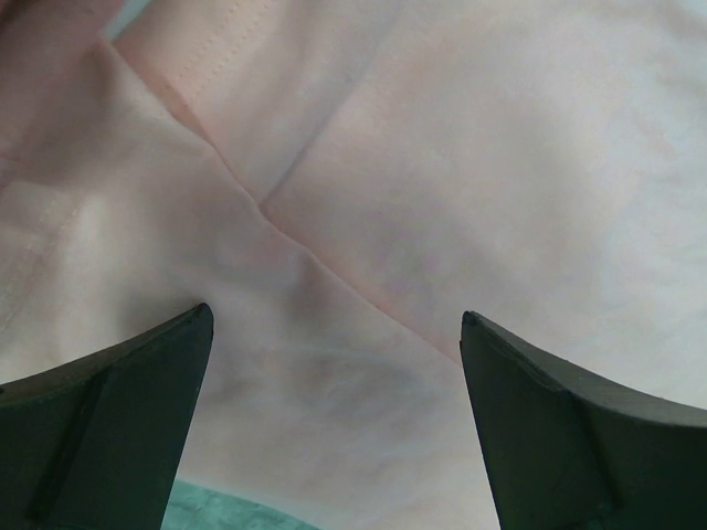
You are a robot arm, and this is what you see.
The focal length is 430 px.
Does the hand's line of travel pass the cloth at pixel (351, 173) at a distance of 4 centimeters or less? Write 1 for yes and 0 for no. 1
